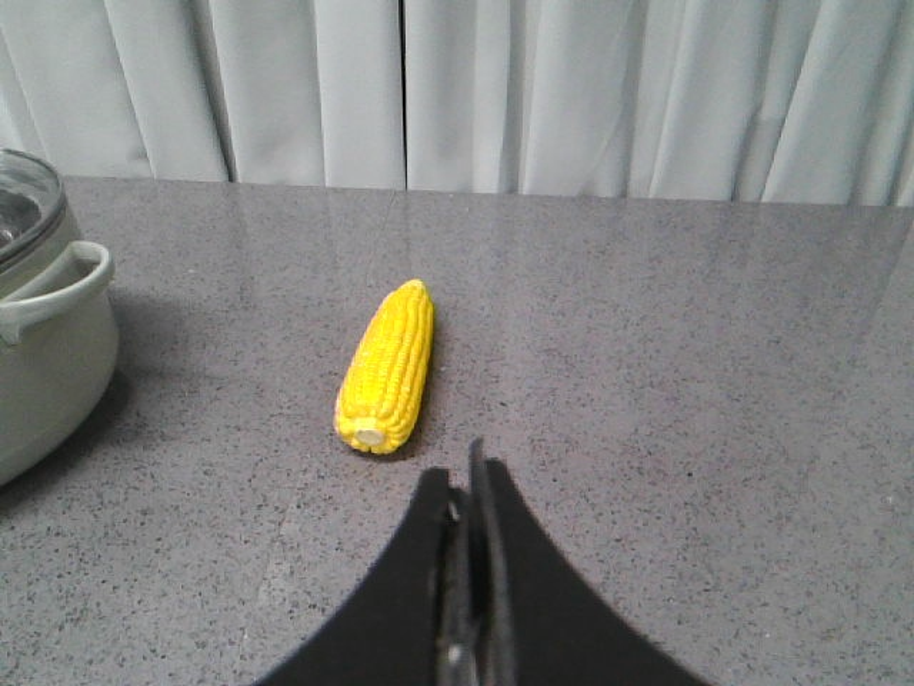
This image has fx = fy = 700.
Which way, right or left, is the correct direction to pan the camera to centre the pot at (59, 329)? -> left
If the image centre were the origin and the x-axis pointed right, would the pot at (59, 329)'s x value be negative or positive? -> negative
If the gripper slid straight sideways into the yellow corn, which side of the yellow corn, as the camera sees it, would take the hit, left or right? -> right
